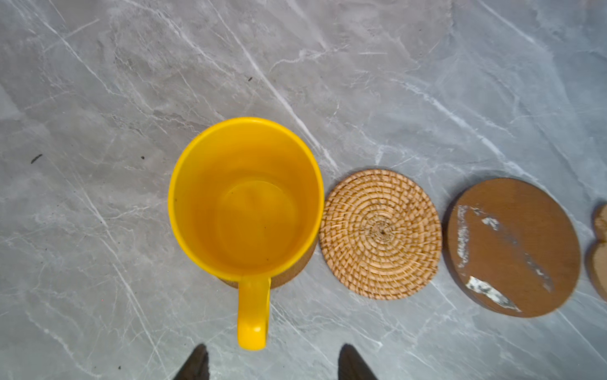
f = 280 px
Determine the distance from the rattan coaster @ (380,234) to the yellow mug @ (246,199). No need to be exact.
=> 121 mm
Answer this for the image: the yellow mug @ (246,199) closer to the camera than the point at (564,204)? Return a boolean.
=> True
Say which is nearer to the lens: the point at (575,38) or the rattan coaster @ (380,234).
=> The rattan coaster @ (380,234)
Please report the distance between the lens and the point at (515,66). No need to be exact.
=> 313 mm
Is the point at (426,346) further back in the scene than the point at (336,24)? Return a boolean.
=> False
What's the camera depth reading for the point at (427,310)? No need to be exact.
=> 245 mm
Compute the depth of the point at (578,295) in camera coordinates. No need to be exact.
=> 261 mm
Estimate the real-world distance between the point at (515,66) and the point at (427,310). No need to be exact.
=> 246 mm
